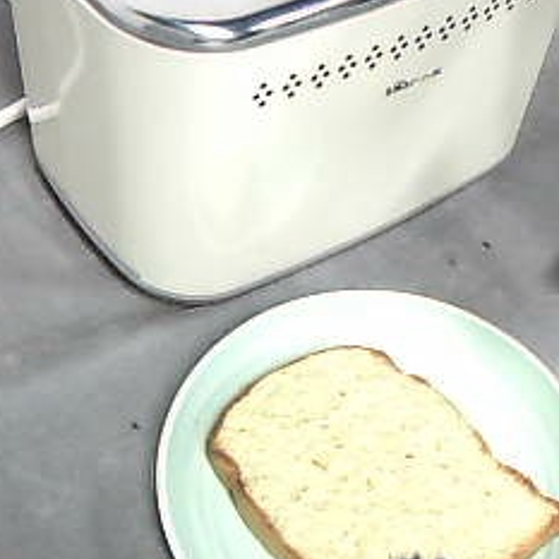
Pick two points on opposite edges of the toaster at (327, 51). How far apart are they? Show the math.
True size ≈ 24.6 cm
Edges: (17, 51), (545, 51)
Apparent size = 545 - 17 = 528 px
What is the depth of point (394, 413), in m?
0.507
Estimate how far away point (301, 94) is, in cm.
43.7
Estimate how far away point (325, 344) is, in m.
0.525
